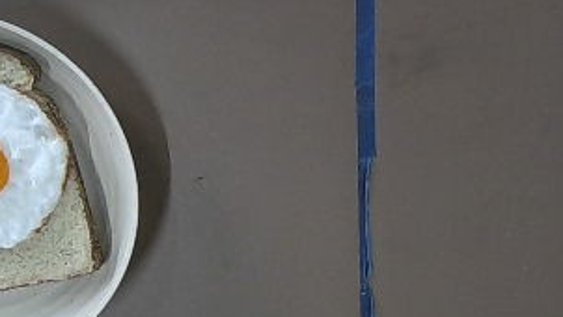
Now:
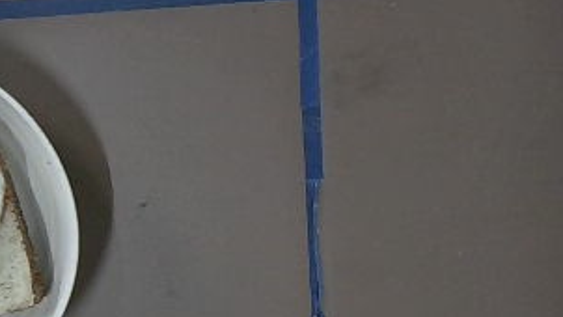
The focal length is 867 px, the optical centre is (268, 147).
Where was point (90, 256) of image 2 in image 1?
[148, 226]
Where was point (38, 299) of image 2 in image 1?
[96, 266]
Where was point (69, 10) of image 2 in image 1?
out of view
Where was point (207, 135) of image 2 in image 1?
[263, 111]
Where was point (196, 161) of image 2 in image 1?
[252, 136]
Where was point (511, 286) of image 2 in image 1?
[557, 268]
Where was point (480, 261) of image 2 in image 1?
[527, 243]
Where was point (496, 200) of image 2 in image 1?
[545, 182]
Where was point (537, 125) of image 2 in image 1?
out of view
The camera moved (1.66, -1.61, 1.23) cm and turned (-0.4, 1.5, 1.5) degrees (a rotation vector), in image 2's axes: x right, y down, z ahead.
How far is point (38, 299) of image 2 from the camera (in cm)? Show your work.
Match in image 1: (96, 266)
Lens distortion: small
With the camera's turn undone = (96, 266) rotated by (0.4, -1.5, -1.5) degrees = (76, 265)
Disparity in x = 76 - 38 = 38 px
Pixels from centre = 76 - 268 = -192 px
Depth = (focal length * move right - pixels from centre * move ahead) / disparity = (867 * 1.66 - (-192) * 1.23) / 38 = (1439.22 - (-236.16)) / 38 = 1675.38 / 38 = 44.1 cm
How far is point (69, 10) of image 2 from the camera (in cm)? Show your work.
Match in image 1: out of view, so can't triangulate
Depth ~ 44.5 cm
